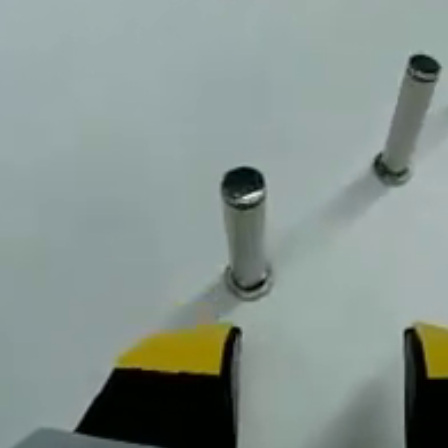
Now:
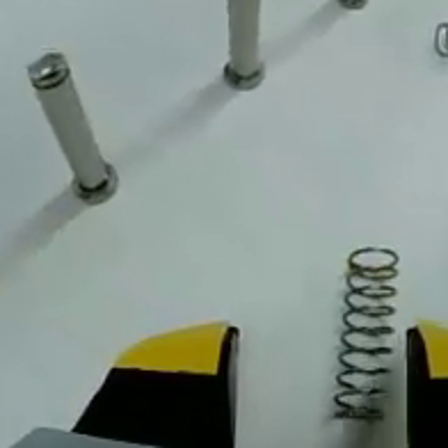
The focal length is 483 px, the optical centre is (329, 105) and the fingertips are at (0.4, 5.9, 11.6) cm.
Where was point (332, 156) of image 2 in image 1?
out of view
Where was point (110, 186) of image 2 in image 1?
[268, 283]
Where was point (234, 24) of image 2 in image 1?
[397, 123]
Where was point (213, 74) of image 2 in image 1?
[360, 167]
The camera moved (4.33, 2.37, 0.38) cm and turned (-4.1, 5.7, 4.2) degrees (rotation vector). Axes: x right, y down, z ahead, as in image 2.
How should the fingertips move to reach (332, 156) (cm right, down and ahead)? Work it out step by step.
In image 1: out of view, so can't triangulate
Depth by eye ≈ 17.8 cm
Right of the camera = (x − centre x) × depth ÷ focal length = (332 − 329) × 17.8 ÷ 483 = 0.1 cm
Down from the camera = (y − centre y) × depth ÷ focal length = (156 − 105) × 17.8 ÷ 483 = 1.9 cm
From the fingertips = (right, down, depth) − fingertips = (0.1, 1.9, 17.8) − (0.4, 5.9, 11.6) = (-0.3, -4.0, 6.2) cm
Is that point where the fingertips would close? no
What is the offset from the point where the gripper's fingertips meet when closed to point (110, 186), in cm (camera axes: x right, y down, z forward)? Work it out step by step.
In image 1: (268, 283)
Lens distortion: too large to triangulate
Depth by eye ≈ 15.5 cm
Right of the camera ≈ -7.6 cm
Down from the camera ≈ 2.8 cm
From the fingertips = (right, down, depth) − fingertips = (-7.6, 2.8, 15.5) − (0.4, 5.9, 11.6) = (-8.0, -3.1, 3.9) cm
Is that point where the fingertips would close? no
